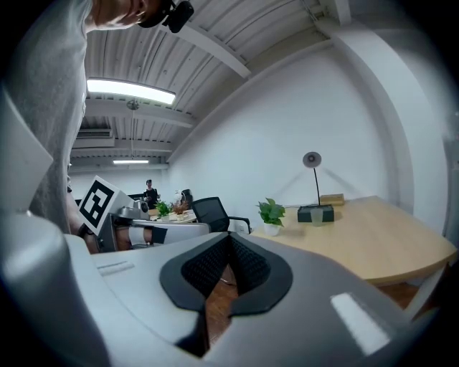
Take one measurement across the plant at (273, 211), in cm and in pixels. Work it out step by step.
Real span ~ 12.7 cm
Opposite edges: (260, 209), (284, 213)
Span in the image = sqrt((284 - 260)**2 + (213 - 209)**2) = 24 px
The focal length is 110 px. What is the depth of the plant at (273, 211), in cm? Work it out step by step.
Distance from the camera = focal length * real span / span in the image = 110 * 12.7 / 24 = 58.2 cm
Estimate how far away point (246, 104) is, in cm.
145.4
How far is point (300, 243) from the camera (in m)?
0.420
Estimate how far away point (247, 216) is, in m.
1.618
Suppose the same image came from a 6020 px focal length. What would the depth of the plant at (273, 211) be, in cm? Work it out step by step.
Distance from the camera = focal length * real span / span in the image = 6020 * 12.7 / 24 = 3185.6 cm
